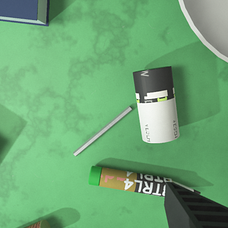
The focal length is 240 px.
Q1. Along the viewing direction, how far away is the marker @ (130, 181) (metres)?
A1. about 0.225 metres

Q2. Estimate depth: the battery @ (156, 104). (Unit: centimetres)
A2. about 19.4 centimetres

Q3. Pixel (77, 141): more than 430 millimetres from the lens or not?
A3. nope

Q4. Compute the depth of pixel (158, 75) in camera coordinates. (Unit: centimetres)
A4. about 18.9 centimetres

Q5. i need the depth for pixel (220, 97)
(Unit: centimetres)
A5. about 22.3 centimetres

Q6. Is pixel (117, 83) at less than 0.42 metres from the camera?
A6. yep

